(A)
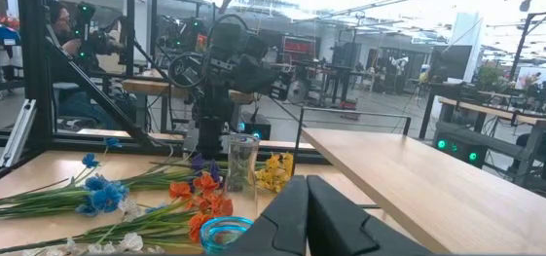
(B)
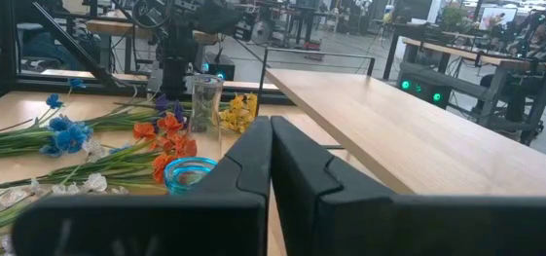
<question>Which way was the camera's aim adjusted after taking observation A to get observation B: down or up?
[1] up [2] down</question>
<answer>2</answer>
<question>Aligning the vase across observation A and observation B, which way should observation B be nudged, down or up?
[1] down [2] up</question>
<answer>1</answer>
